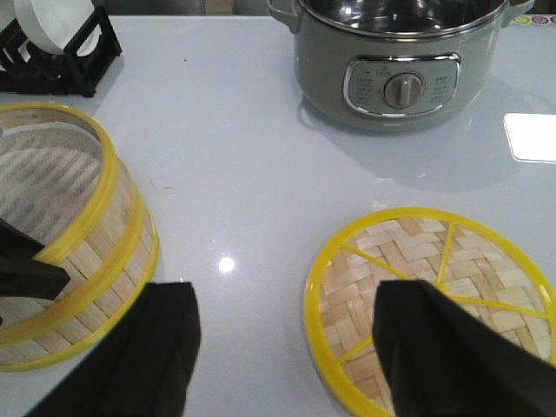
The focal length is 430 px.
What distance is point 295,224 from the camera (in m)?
0.463

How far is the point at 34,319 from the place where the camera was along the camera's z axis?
334 mm

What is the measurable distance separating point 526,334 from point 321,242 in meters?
0.194

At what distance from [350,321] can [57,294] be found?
236mm

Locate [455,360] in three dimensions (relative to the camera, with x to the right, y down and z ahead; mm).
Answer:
(32, 29, 77)

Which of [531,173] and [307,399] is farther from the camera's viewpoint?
[531,173]

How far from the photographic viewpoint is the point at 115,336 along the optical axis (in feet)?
0.273

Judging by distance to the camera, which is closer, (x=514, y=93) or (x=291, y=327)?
(x=291, y=327)

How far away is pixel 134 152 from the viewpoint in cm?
55.0

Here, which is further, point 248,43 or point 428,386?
point 248,43

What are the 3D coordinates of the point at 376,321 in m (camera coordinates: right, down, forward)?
(0.024, 0.029, 0.102)

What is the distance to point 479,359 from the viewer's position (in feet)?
0.232

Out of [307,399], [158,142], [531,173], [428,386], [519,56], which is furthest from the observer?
[519,56]

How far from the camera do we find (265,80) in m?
0.627

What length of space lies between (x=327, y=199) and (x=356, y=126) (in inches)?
4.07

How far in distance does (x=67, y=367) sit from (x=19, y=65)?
1.512 feet

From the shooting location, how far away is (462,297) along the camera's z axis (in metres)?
0.361

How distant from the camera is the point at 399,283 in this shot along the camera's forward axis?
99 mm

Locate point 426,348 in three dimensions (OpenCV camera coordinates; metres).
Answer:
(0.028, 0.028, 0.081)

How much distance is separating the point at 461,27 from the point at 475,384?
42.9 centimetres

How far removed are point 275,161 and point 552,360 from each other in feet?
1.096

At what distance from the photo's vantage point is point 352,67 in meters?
0.456

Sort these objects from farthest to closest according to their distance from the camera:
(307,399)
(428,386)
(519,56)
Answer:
(519,56)
(307,399)
(428,386)
